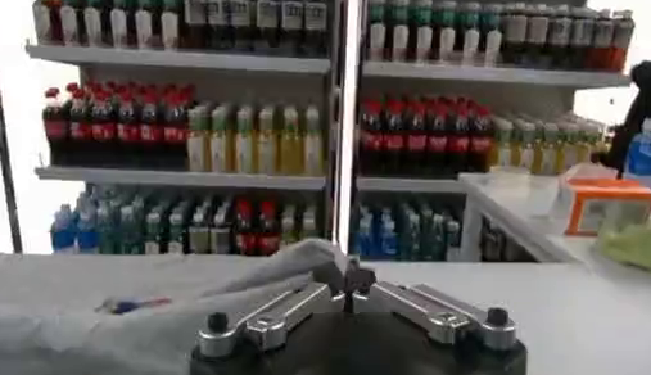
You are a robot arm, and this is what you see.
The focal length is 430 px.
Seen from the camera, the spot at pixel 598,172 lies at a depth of 3 ft.
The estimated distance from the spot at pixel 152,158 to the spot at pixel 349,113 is 2 ft.
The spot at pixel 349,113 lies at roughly 4 ft from the camera.
